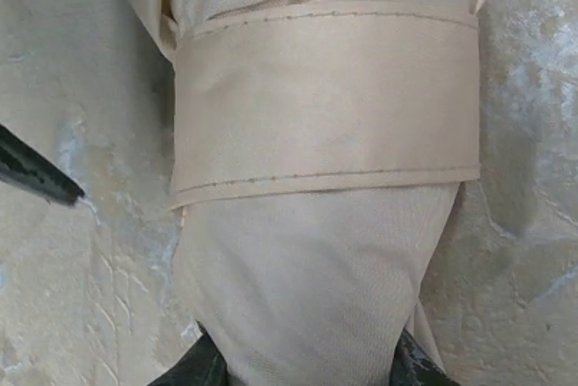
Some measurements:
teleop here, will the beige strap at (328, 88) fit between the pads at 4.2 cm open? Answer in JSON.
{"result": true}

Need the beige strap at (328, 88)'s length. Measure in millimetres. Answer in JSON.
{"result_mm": 55}

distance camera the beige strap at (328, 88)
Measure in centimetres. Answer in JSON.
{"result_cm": 10.0}

